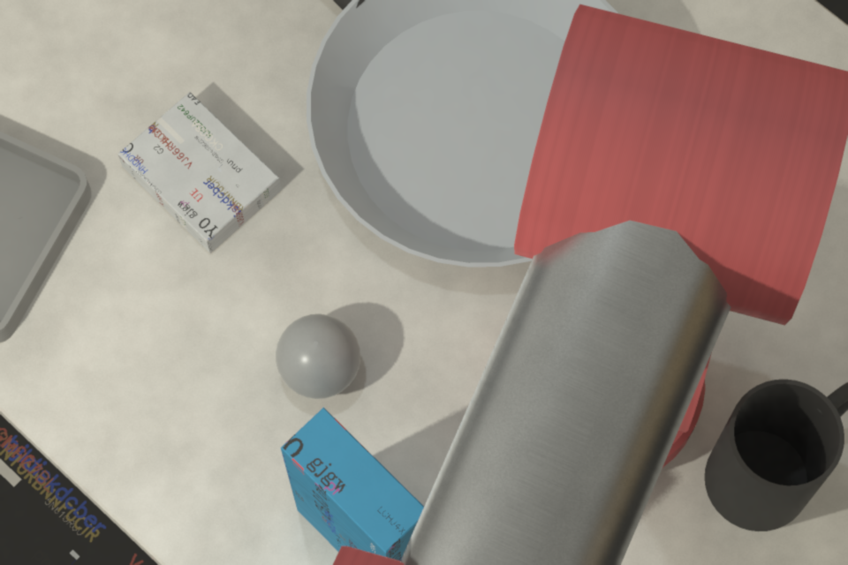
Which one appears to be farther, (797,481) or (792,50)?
(792,50)

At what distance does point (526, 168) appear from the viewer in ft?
4.595

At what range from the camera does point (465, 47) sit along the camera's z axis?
1.432 meters

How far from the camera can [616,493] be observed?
71.0 centimetres

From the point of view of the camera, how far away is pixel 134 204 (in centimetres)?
139.6

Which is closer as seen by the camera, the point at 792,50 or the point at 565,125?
the point at 565,125

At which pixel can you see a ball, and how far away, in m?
[318,356], 1.300 m

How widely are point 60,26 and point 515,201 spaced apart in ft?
1.167

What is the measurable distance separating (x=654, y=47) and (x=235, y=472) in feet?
2.233

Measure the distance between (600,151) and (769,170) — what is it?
6.0cm

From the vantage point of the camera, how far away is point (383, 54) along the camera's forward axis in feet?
4.693

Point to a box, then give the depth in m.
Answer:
(348, 490), 1.159 m

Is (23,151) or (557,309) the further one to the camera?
(23,151)

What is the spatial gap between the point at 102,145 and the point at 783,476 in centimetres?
52.7

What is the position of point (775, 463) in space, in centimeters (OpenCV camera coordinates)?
(23.4, 12.1, 132.9)

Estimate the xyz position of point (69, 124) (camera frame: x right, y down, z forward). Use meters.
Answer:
(-0.252, -0.113, 1.417)

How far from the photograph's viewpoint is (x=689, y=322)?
2.346 feet

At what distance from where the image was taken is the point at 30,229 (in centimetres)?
138.7

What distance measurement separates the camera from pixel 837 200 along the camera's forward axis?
1.396 metres
